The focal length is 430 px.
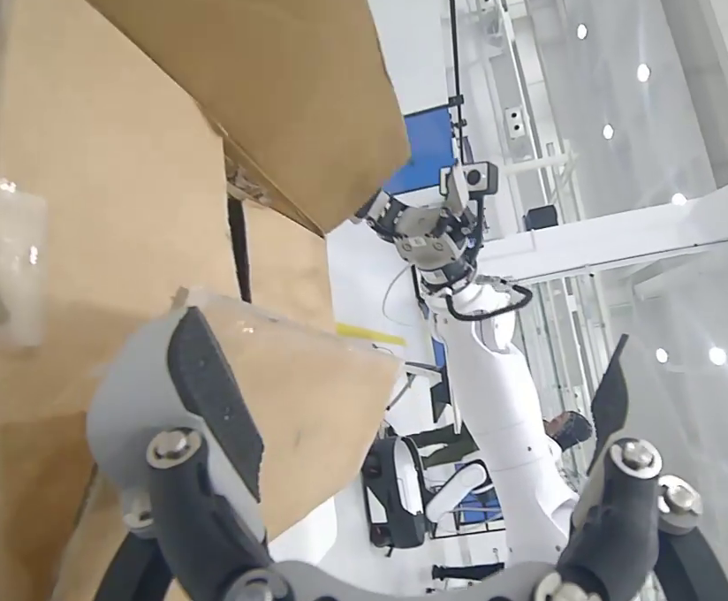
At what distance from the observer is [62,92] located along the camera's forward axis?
16.2 centimetres

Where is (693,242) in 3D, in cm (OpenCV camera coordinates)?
(426.4, -77.3, 500.9)

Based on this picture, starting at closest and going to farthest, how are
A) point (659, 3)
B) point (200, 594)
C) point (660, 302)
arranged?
point (200, 594) < point (659, 3) < point (660, 302)

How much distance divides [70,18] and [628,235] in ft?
20.923

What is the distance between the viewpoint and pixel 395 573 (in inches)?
121.72

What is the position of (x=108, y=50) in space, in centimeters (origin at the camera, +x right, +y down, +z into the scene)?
(-10.7, -10.4, 18.7)

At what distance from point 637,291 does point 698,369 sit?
1.551m

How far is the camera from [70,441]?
0.445 ft

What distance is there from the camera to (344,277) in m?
3.530

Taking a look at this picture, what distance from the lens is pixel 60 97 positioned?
16.1 centimetres

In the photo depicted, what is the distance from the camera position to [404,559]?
333.6 cm

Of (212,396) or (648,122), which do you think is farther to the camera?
(648,122)

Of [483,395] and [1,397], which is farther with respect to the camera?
[483,395]

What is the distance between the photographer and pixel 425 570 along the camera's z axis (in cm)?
379.6

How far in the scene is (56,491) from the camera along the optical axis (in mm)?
127

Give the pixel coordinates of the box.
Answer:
(105,208)

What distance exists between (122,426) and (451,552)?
5122mm

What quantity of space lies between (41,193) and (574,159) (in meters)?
6.999
